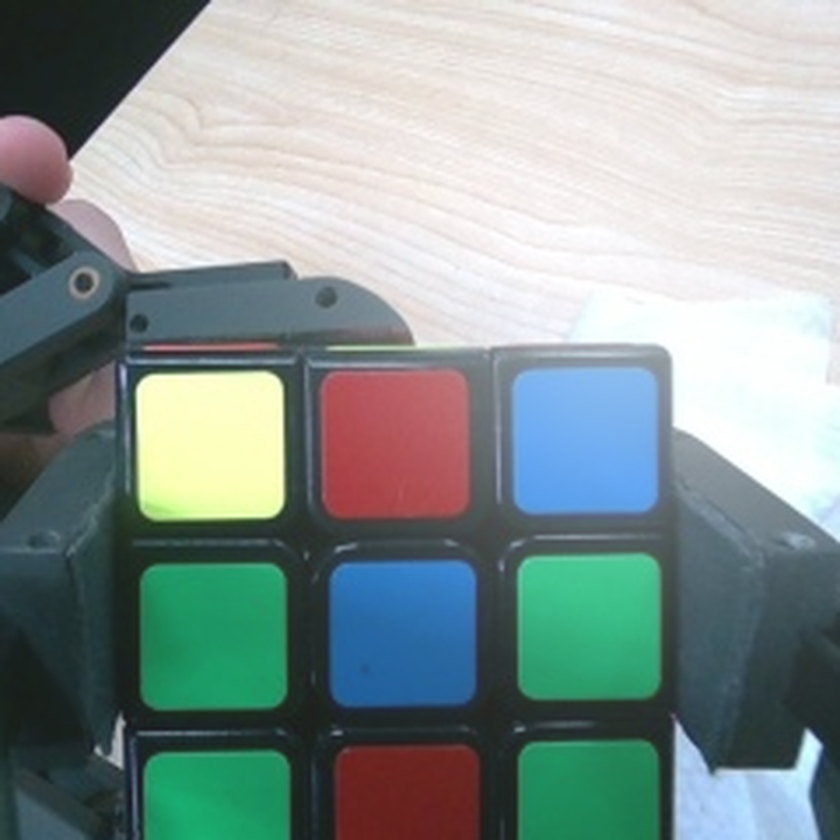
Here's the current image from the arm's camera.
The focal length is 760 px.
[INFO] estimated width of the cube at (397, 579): 1.5 centimetres
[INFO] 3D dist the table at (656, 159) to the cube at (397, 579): 21.0 centimetres
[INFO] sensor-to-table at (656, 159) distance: 23.6 centimetres
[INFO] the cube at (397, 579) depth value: 7.8 centimetres
